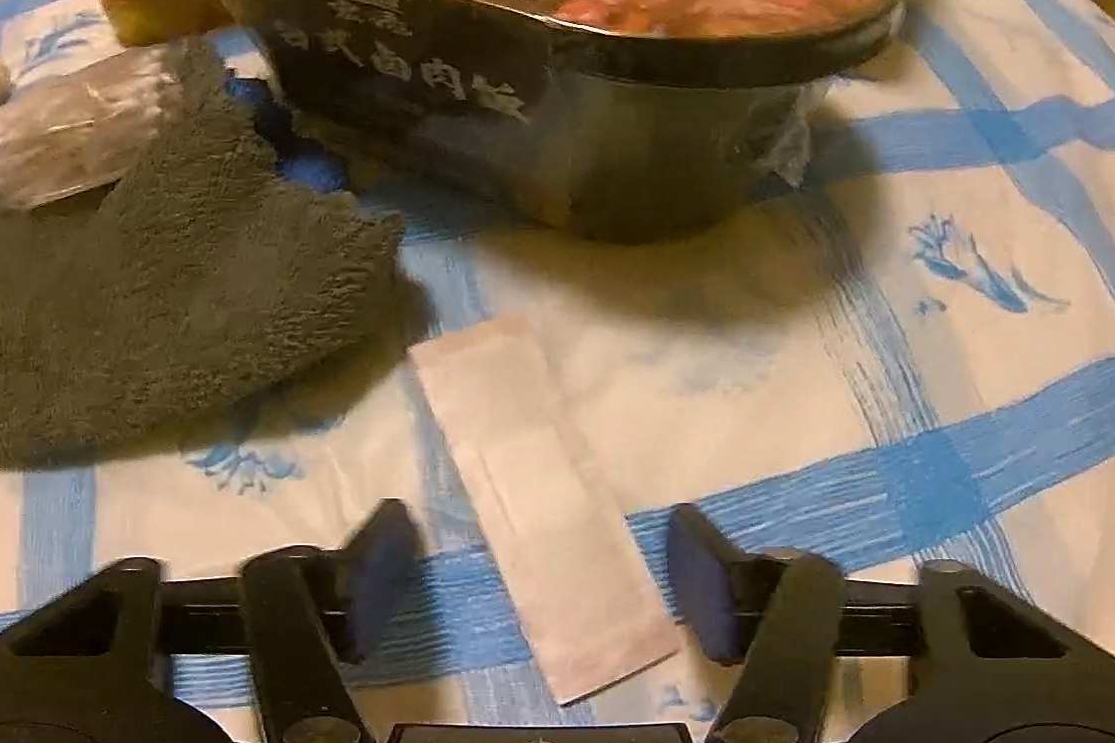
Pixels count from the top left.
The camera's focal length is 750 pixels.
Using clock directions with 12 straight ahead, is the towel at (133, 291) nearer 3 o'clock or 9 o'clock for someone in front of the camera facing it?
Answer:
3 o'clock
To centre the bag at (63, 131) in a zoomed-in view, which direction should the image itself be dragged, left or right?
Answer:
right
